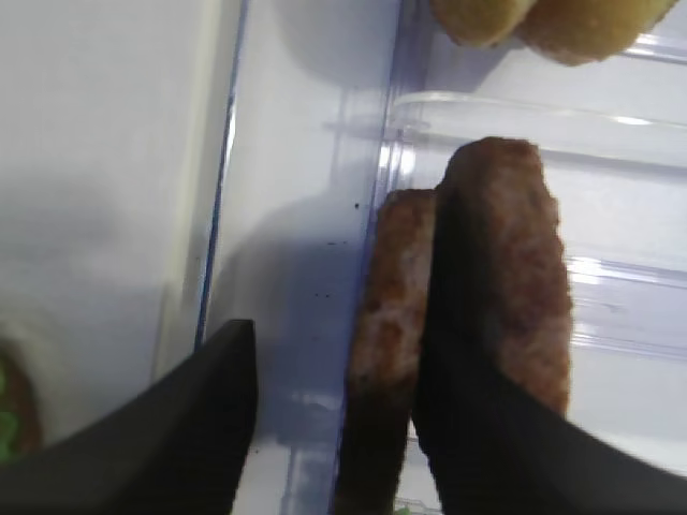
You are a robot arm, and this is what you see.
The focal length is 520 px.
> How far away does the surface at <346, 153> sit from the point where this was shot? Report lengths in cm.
19.8 centimeters
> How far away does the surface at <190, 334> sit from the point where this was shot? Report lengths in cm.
19.9 centimeters
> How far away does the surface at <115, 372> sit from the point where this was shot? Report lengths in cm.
19.8 centimeters
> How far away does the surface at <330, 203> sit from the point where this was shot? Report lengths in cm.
19.9 centimeters
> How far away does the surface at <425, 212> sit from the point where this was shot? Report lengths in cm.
12.0 centimeters
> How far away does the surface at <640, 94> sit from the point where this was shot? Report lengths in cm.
19.8 centimeters
